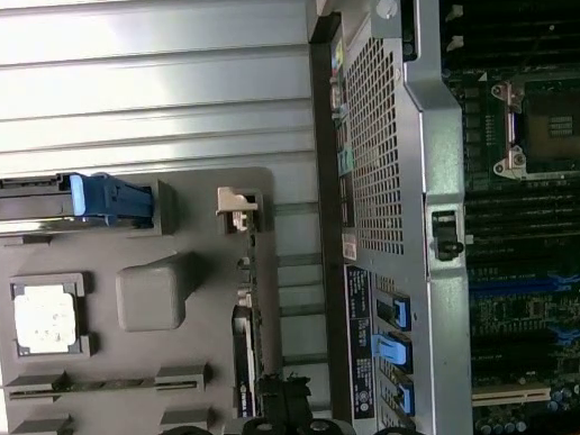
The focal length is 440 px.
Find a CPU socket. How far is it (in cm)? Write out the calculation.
Position in the image: (560, 117)
Edges: (554, 75), (557, 177)
Size in pixels = √((557 − 554)² + (177 − 75)²) = 102 px
Real size ≈ 7.4 cm
Distance = focal length × real size ÷ size in pixels = 440 × 7.4 ÷ 102 = 31.9 cm
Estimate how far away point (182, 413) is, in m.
0.340
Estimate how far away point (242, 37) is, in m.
0.325
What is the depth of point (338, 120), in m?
0.310
